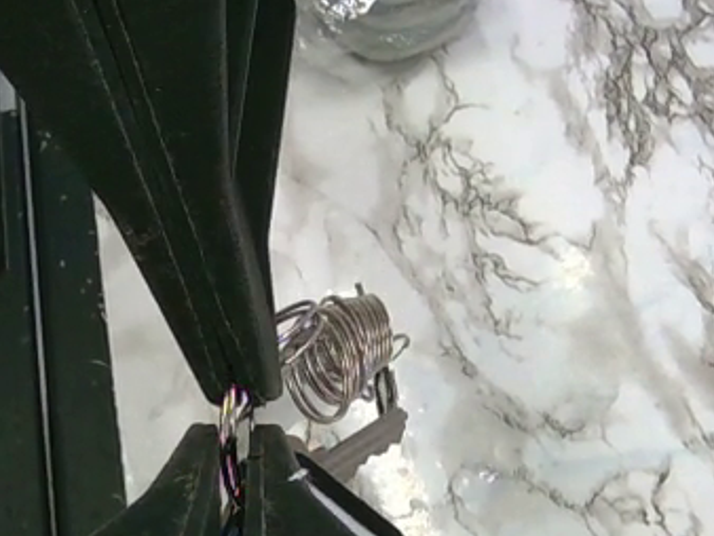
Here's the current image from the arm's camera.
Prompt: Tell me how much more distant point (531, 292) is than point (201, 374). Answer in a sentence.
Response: With point (201, 374) set to zero depth, point (531, 292) sits at 296 mm.

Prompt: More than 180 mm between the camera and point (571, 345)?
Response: Yes

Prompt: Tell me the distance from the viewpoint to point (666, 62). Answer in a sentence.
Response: The camera sees point (666, 62) at a depth of 506 mm.

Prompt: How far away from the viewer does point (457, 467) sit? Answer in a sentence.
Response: Looking through the camera, point (457, 467) is about 383 mm away.

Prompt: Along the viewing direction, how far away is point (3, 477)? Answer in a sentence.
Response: The camera is separated from point (3, 477) by 372 mm.

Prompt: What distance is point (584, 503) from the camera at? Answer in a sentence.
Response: The distance from the camera to point (584, 503) is 377 mm.

